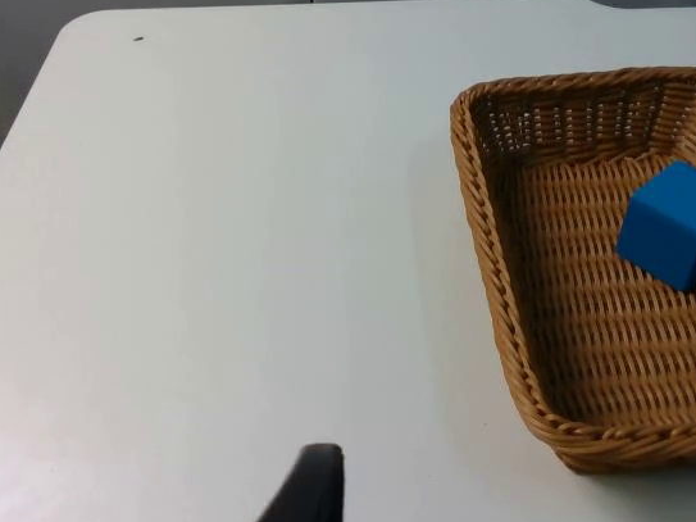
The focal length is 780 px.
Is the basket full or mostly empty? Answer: The visible part of the basket is mostly empty.
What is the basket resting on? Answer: A white tabletop.
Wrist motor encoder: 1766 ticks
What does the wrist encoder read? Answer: 1766 ticks
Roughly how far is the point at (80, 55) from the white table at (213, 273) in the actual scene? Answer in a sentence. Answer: The distance from the point at (80, 55) to the white table at (213, 273) is 32.8 centimetres.
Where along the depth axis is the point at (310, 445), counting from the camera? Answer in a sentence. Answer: The distance from the camera to the point at (310, 445) comes out to 45.2 centimetres.
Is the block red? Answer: No, it's blue.
